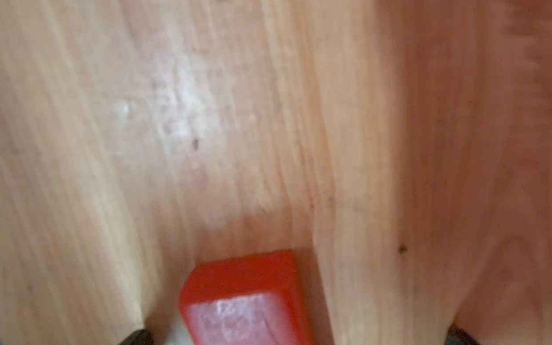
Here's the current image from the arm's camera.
In this image, the depth of the surface at (x=280, y=145) is roughly 0.072 metres.
In camera coordinates, the surface at (x=14, y=94) has a depth of 0.074 metres.
The surface at (x=169, y=209) sits 0.081 metres from the camera.
Seen from the camera, the surface at (x=104, y=147) lies at a depth of 0.076 metres.
The distance separating the surface at (x=104, y=147) and the surface at (x=495, y=248) is roughly 0.105 metres.
The surface at (x=522, y=128) has a depth from the camera of 0.065 metres.
The surface at (x=368, y=88) appears at a camera distance of 0.066 metres.
